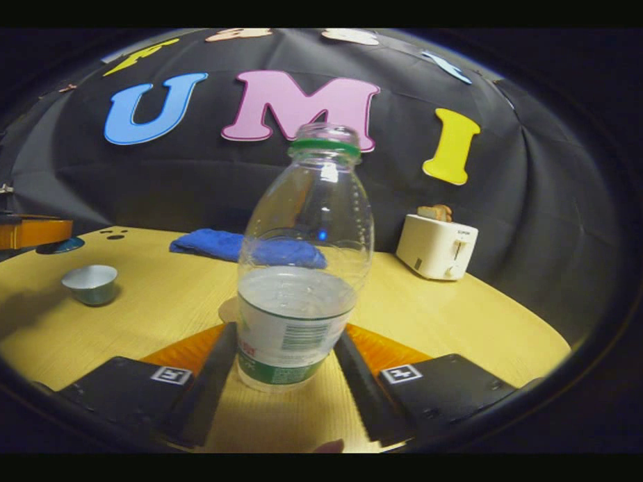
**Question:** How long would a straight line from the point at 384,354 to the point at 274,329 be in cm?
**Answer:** roughly 6.0cm

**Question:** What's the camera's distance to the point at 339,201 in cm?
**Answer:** roughly 9.5cm

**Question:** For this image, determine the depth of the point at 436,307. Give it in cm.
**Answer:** roughly 34.2cm

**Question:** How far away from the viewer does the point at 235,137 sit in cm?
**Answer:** roughly 46.8cm

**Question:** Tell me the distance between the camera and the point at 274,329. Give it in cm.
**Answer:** roughly 9.8cm

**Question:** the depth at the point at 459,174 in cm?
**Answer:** roughly 60.2cm

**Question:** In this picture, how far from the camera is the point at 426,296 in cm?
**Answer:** roughly 38.7cm

